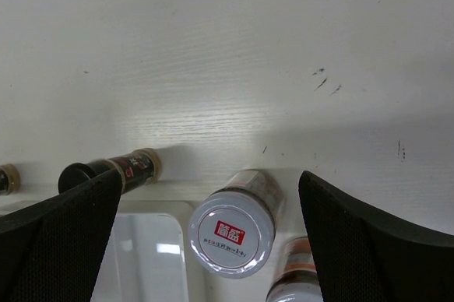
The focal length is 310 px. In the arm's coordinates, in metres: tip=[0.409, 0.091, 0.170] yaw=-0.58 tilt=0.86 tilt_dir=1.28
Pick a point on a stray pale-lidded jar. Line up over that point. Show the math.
Stray pale-lidded jar: pixel (232, 229)
Where the gripper would land: (266, 148)
Error right in the image ≈ -0.006 m
Error up in the image ≈ -0.047 m
Image right, in the arm's axes = (cos(yaw), sin(yaw)) = (cos(-0.58), sin(-0.58)) = (0.836, -0.548)
Image up, in the arm's axes = (-sin(yaw), cos(yaw)) = (0.548, 0.836)
Move = error right × image right + error up × image up = -0.006 × (0.836, -0.548) + (-0.047) × (0.548, 0.836) = (-0.031, -0.036) m
Target = tip + move = (0.409, 0.091) + (-0.031, -0.036) = (0.378, 0.055) m
Distance to move = √((-0.031)² + (-0.036)²) = 0.048 m
Already lined up (within 0.02 m)? 0.048 ≥ 0.02, so no
